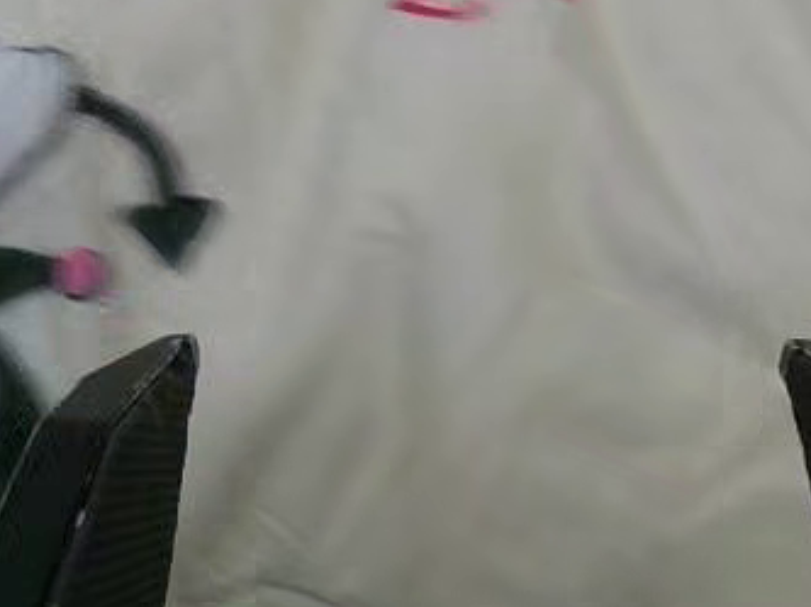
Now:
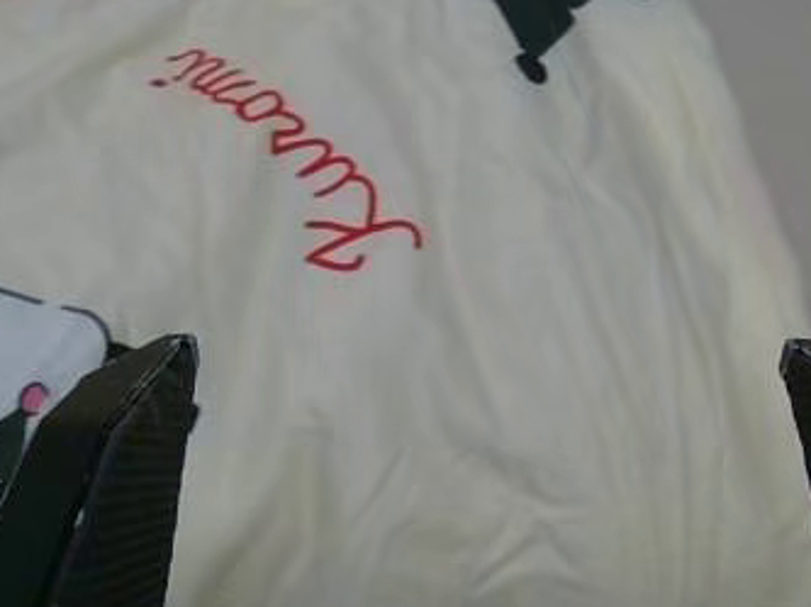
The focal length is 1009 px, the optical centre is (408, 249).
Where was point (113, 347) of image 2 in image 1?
[86, 93]
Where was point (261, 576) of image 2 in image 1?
[312, 474]
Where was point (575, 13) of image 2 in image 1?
out of view
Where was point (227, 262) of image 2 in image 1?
[271, 8]
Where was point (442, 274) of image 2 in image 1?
[598, 36]
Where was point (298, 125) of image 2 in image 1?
out of view
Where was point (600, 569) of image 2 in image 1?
out of view
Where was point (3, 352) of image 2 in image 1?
out of view
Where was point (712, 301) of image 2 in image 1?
out of view
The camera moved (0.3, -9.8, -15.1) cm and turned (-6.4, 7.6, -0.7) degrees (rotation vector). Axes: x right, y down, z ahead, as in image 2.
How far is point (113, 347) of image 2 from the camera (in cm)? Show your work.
Match in image 1: (86, 93)
Lens distortion: small
Corrected for the turn = (86, 93) rotated by (6.4, -7.6, 0.7) degrees = (-77, -42)
Parallax in y = -42 - 347 = -389 px
Pixels from centre = -42 - 249 = -291 px
Depth = (focal length × move down - pixels from centre × move ahead) / parallax = (1009 × (-9.8) - (-291) × (-15.1)) / (-389) = (-9888.2 - 4394.1) / (-389) = -14282.3 / (-389) = 36.7 cm
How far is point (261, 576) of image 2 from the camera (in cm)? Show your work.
Match in image 1: (312, 474)
Lens distortion: small
Corrected for the turn = (312, 474) rotated by (6.4, -7.6, 0.7) degrees = (175, 360)
Parallax in y = 360 - 576 = -216 px
Pixels from centre = 360 - 249 = 111 px
Depth = (focal length × move down - pixels from centre × move ahead) / parallax = (1009 × (-9.8) - 111 × (-15.1)) / (-216) = (-9888.2 - (-1676.1)) / (-216) = -8212.1 / (-216) = 38.0 cm
